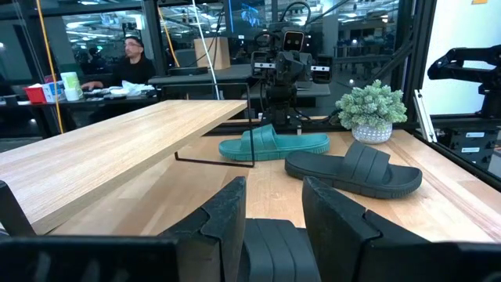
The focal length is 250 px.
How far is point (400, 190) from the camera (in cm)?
39.5
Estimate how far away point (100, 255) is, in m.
0.034
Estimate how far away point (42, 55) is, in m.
3.300
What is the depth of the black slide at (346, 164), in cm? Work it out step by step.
True size ≈ 22.1 cm
Edges: (296, 152), (420, 183)
Apparent size = √((420 − 296)² + (183 − 152)²) = 128 px
Depth = focal length × true size / apparent size = 250 × 22.1 / 128 = 43.2 cm
